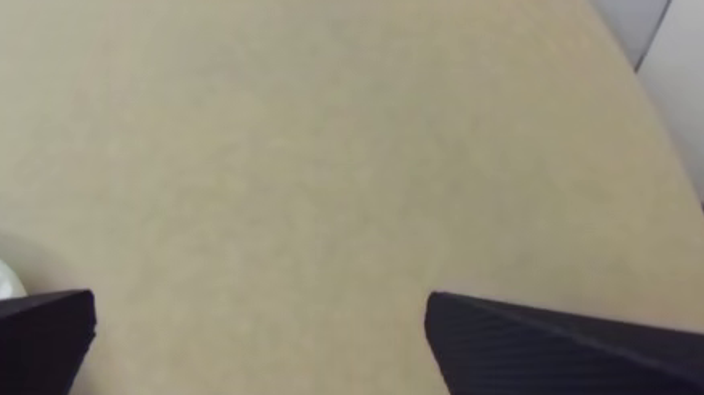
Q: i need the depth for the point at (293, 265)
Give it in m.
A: 0.312 m.
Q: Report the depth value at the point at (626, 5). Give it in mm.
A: 707 mm.
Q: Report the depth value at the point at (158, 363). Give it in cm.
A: 27.1 cm.
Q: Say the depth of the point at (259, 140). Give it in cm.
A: 36.1 cm.
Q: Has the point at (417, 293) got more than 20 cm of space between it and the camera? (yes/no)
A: Yes.
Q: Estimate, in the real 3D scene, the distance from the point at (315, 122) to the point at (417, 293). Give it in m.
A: 0.137 m.
